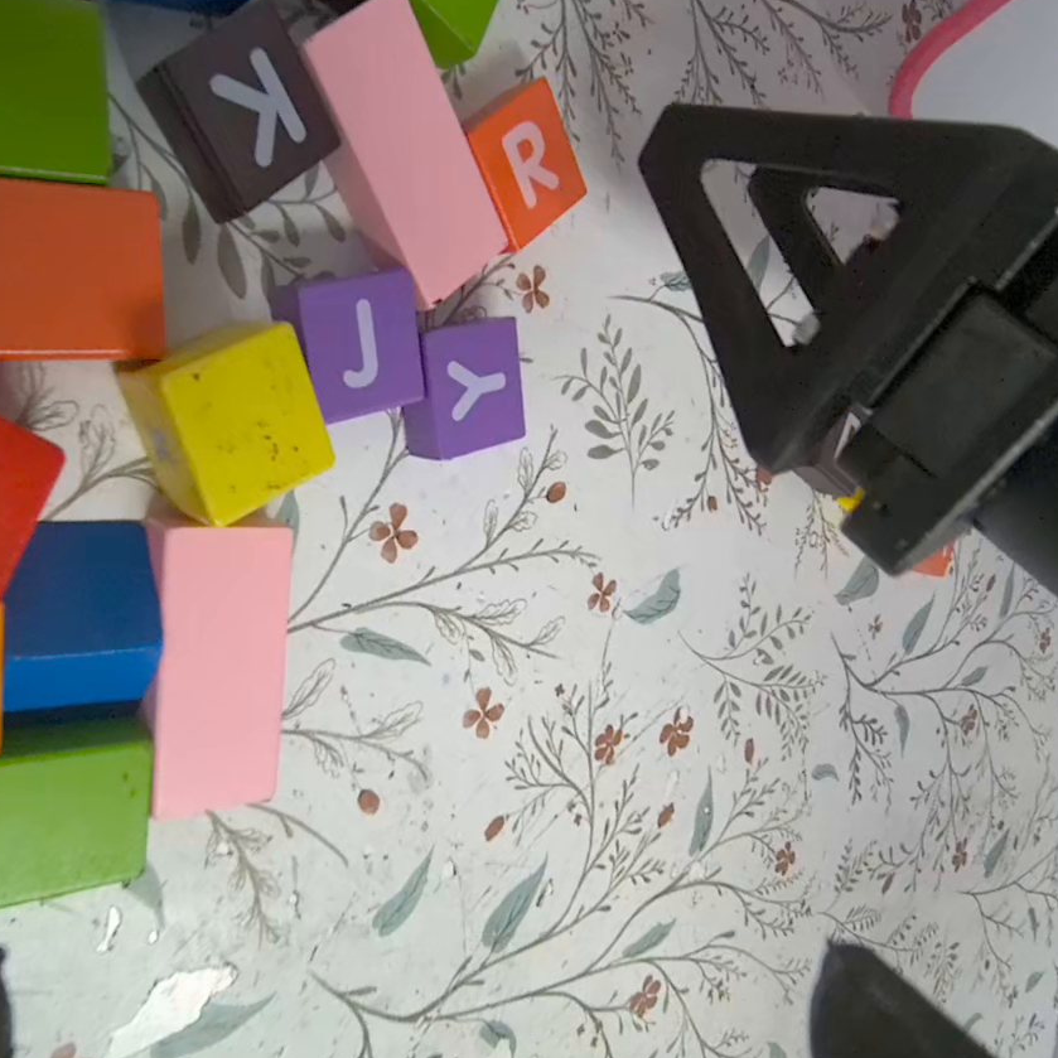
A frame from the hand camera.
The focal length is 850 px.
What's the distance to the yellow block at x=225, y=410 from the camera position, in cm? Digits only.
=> 16.1
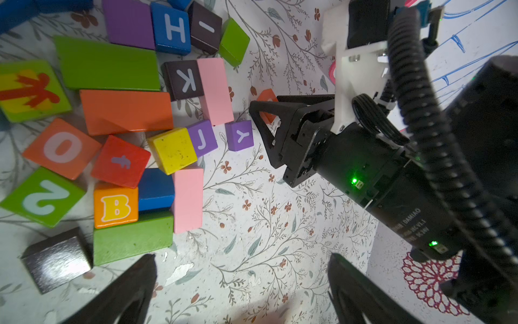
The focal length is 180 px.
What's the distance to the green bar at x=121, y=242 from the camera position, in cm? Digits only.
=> 14.9
